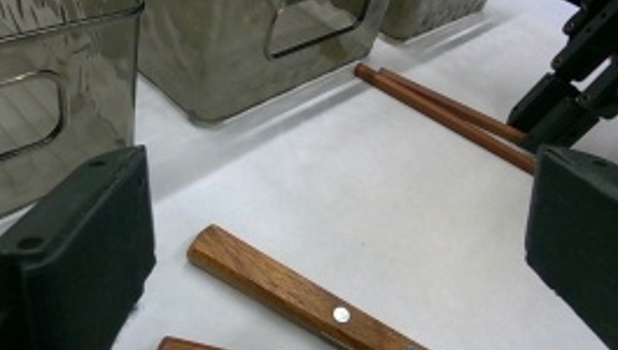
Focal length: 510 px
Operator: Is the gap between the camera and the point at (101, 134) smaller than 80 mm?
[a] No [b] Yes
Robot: a
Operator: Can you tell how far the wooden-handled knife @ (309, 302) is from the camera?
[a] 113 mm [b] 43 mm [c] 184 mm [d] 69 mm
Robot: c
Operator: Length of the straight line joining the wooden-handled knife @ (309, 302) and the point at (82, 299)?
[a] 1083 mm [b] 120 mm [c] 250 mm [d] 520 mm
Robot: b
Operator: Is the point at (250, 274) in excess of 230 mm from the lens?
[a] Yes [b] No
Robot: b
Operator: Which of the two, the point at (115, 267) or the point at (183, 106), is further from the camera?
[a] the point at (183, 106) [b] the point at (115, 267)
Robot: a
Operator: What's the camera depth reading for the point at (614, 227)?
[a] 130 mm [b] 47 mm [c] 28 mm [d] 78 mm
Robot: d
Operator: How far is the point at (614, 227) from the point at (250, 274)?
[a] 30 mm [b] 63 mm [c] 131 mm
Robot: c
